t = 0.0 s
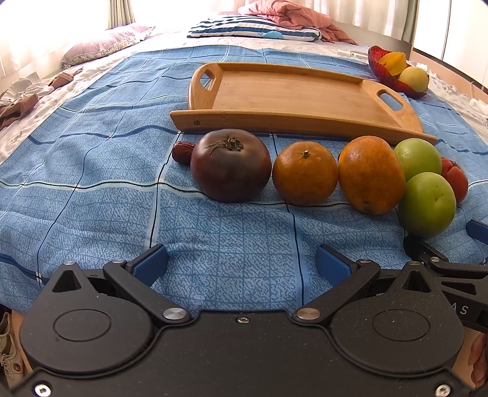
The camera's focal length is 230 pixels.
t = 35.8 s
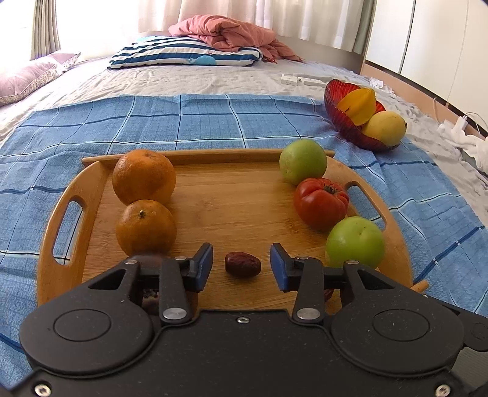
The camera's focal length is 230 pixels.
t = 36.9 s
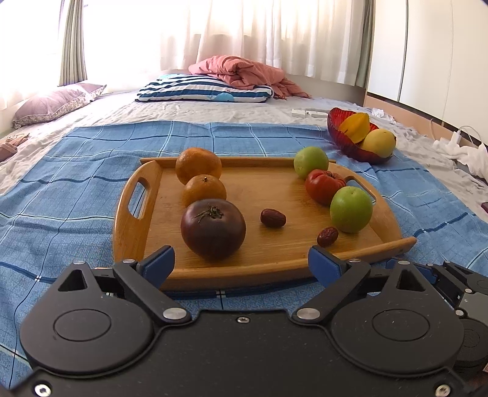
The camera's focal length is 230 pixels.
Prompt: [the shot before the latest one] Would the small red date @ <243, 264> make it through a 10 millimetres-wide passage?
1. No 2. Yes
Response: 1.

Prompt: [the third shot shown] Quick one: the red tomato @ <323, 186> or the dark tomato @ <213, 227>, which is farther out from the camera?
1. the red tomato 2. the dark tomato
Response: 1.

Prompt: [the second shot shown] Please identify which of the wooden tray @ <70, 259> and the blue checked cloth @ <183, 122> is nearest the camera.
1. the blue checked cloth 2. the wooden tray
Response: 2.

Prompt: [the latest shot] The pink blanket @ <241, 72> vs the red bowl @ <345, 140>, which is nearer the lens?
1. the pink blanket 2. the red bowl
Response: 2.

